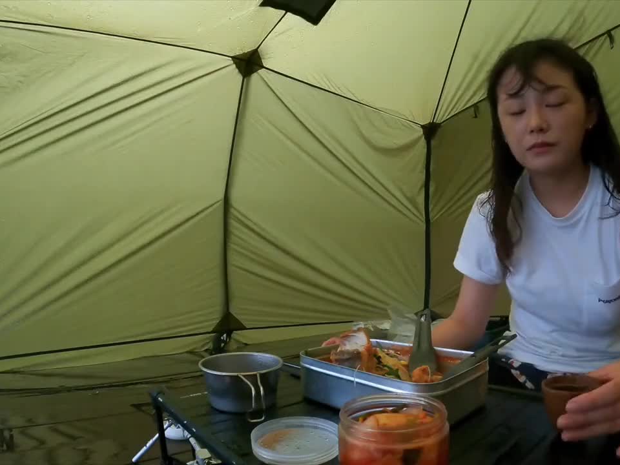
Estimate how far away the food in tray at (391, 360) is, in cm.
84.8
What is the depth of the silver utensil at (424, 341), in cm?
87.9
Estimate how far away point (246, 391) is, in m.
0.80
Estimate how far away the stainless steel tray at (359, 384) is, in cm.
78.9
